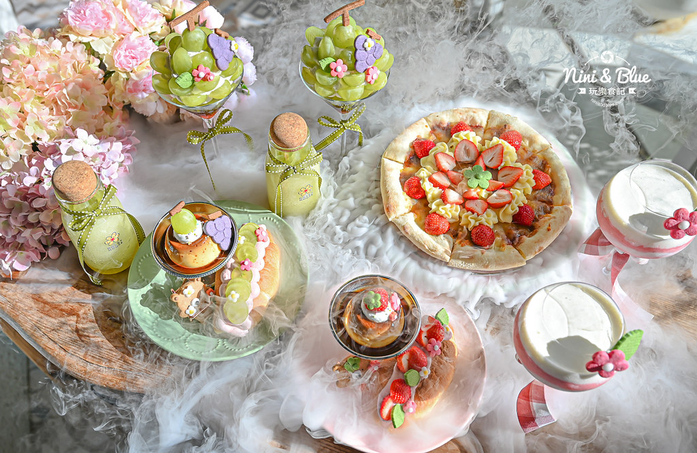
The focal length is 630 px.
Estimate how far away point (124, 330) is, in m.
0.73
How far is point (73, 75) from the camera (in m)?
0.77
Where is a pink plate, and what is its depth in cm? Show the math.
Position in the image: (413, 429)
Edge pixels: (310, 426), (486, 366)
Span in pixels = √((486 − 310)² + (426 − 366)²) = 186 px
Physical span ≈ 19.1 cm
Distance = focal length × physical span / span in pixels = 630 × 19.1 / 186 = 64.7 cm
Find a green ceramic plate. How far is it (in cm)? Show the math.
Position in the image: (198, 332)
Edge pixels: (139, 324), (307, 265)
Span in pixels = √((307 − 139)² + (324 − 265)²) = 178 px
Physical span ≈ 19.9 cm
Distance = focal length × physical span / span in pixels = 630 × 19.9 / 178 = 70.4 cm
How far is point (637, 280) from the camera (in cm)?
75.4
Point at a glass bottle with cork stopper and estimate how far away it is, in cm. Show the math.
Position in the image: (94, 220)
Edge pixels: (64, 163), (122, 269)
Span in pixels = √((122 − 64)² + (269 − 163)²) = 121 px
Physical span ≈ 13.2 cm
Distance = focal length × physical span / span in pixels = 630 × 13.2 / 121 = 68.7 cm
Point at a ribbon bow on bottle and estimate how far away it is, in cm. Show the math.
Position in the image: (90, 221)
Edge pixels: (77, 257), (116, 188)
Span in pixels = √((116 − 77)² + (257 − 188)²) = 79 px
Physical span ≈ 8.5 cm
Distance = focal length × physical span / span in pixels = 630 × 8.5 / 79 = 67.8 cm
